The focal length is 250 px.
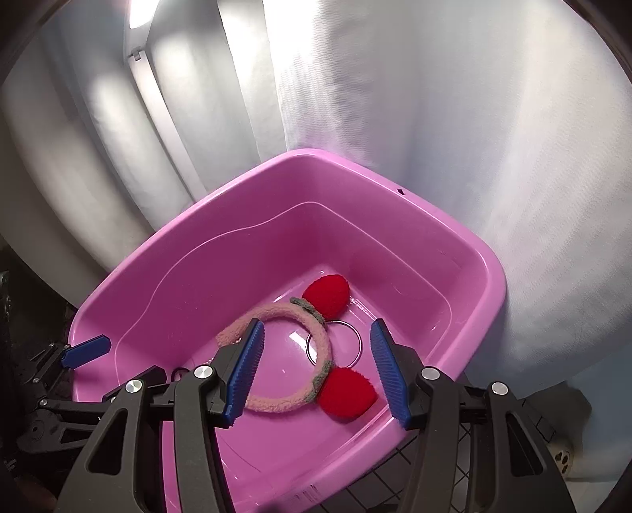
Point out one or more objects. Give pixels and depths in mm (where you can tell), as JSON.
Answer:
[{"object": "pink plastic tub", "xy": [467, 244], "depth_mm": 151}, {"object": "wire grid", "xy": [380, 487]}, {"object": "headband", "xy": [276, 402], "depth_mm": 244}]

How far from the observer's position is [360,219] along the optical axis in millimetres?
246

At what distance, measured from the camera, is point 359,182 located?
0.216 metres

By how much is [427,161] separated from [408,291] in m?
0.134

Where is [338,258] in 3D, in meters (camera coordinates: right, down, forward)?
(0.030, 0.003, 0.327)

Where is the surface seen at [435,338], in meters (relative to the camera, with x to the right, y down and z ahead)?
(0.112, 0.076, 0.202)

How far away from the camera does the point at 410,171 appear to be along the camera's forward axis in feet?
0.773

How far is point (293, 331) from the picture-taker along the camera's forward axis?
32.2 cm

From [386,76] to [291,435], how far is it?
37.6 centimetres

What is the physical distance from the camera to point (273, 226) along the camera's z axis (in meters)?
0.293

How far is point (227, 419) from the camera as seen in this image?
0.061 metres

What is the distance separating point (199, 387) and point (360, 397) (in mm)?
203

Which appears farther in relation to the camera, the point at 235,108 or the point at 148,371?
the point at 235,108

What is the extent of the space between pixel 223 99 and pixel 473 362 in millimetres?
504

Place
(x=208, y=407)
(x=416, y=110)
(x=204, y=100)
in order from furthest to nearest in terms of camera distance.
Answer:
1. (x=204, y=100)
2. (x=416, y=110)
3. (x=208, y=407)

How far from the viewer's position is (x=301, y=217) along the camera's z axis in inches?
12.10

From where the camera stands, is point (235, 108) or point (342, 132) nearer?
point (342, 132)

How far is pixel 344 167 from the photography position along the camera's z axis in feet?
0.729
